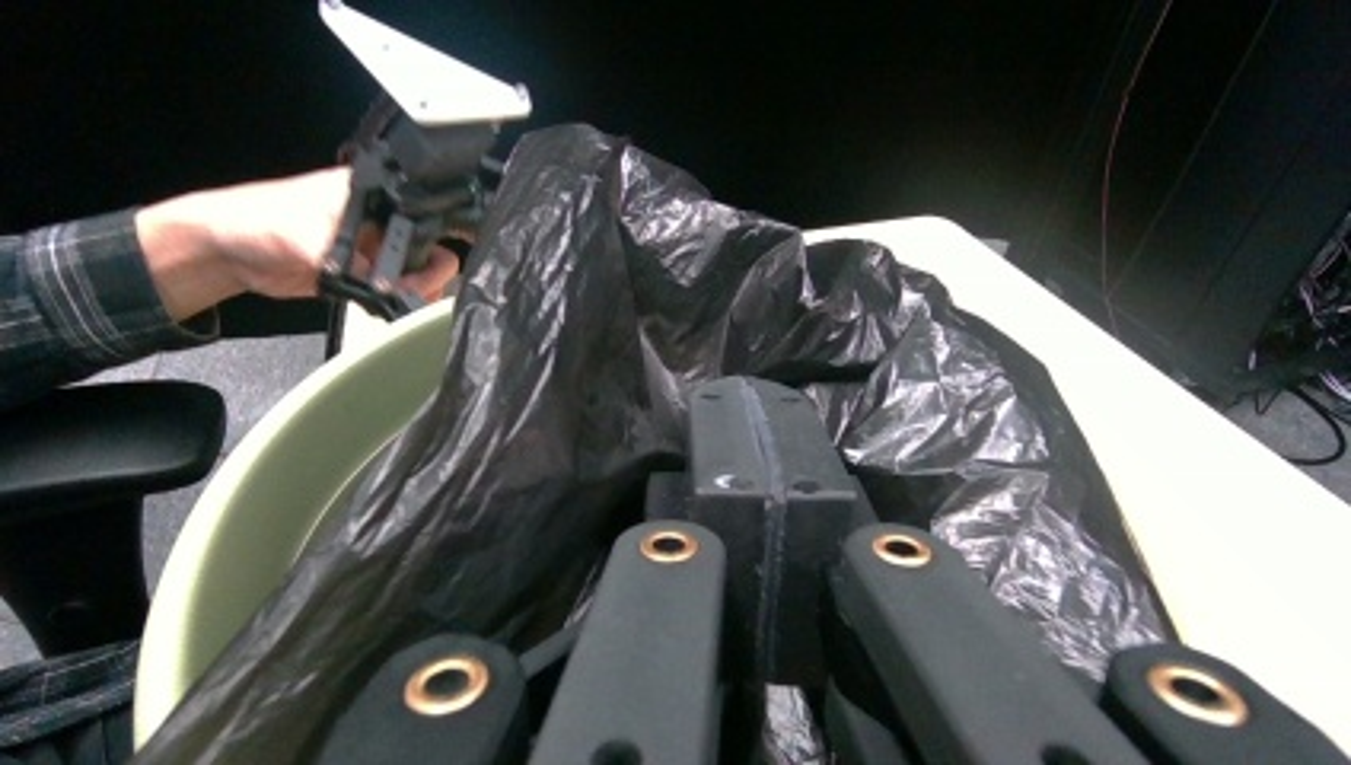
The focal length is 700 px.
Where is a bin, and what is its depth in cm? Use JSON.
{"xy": [301, 463], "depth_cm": 18.2}
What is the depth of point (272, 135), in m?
1.032
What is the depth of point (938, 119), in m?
1.368
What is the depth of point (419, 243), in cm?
34.4
